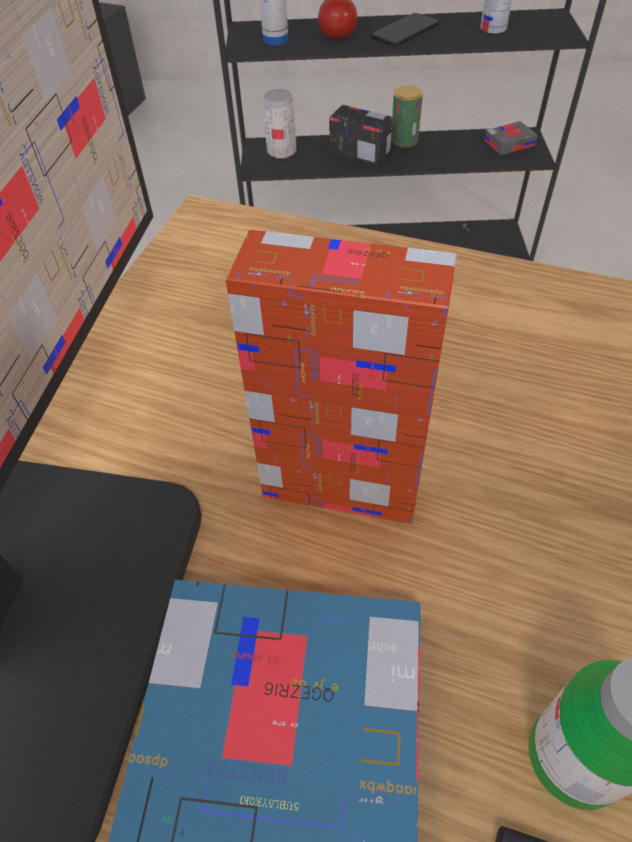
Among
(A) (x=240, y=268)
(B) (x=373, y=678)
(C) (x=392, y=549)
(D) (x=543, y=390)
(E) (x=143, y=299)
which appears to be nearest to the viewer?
(A) (x=240, y=268)

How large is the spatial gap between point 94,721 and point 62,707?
0.020 meters

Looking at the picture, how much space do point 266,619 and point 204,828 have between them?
0.100 meters

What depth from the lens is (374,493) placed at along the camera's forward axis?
406 millimetres

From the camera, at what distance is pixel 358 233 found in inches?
24.08

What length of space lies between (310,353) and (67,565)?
0.676 feet

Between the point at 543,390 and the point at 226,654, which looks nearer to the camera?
the point at 226,654

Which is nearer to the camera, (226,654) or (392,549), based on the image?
(226,654)

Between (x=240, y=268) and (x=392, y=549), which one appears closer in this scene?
(x=240, y=268)

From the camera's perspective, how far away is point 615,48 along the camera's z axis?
239.4 cm

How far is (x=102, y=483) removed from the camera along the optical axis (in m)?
0.439

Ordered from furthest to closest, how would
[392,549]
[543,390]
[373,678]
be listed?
[543,390], [392,549], [373,678]

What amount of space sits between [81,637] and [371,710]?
166mm

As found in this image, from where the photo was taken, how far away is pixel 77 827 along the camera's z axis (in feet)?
1.043

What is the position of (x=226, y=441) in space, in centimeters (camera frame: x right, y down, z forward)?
(-6.2, 1.5, 46.9)

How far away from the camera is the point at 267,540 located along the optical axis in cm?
42.1

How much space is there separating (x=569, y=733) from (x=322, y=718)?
11.5 cm

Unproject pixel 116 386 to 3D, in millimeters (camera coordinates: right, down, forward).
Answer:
(-150, -26, 505)

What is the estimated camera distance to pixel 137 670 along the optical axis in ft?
1.191

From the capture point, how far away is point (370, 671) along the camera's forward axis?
344 mm

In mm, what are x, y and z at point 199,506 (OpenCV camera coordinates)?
(-74, 55, 428)

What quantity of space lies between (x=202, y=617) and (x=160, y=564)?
0.053 meters

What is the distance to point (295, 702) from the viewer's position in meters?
0.336
